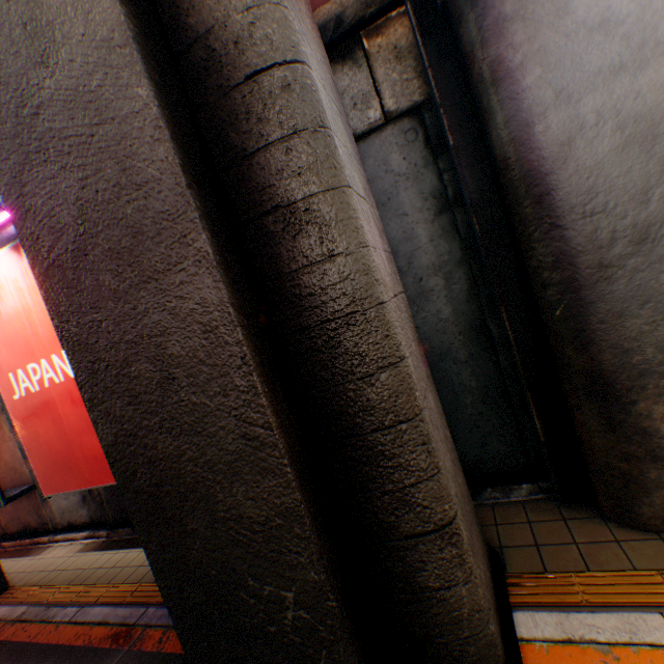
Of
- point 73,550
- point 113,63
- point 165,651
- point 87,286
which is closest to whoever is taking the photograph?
point 113,63

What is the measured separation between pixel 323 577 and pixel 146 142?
2853 mm

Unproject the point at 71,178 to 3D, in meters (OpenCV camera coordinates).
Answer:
(-1.71, -1.00, 2.18)

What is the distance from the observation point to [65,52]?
6.61 feet

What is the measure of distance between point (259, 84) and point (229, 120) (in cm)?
29

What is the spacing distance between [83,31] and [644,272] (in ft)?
14.3

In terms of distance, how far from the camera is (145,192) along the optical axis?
2.01m

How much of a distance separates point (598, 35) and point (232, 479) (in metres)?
4.35

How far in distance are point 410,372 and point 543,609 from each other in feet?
7.99

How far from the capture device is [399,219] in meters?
4.16

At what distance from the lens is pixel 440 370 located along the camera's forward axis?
4316 millimetres

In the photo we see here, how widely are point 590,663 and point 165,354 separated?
12.1 ft

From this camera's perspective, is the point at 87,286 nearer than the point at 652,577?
Yes

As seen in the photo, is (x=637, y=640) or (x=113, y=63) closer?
(x=113, y=63)

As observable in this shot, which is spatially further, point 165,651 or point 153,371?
point 165,651

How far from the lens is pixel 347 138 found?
2742mm

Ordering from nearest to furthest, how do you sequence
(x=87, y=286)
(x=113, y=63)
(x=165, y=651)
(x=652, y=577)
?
(x=113, y=63), (x=87, y=286), (x=652, y=577), (x=165, y=651)

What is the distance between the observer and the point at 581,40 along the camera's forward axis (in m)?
2.67

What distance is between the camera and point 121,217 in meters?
2.10

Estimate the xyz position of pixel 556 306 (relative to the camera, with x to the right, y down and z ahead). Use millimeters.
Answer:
(2134, -242, 3154)

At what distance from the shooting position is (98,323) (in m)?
2.33

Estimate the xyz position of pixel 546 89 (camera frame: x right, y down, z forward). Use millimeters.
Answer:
(1805, -2041, 2797)

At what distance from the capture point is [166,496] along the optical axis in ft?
7.91
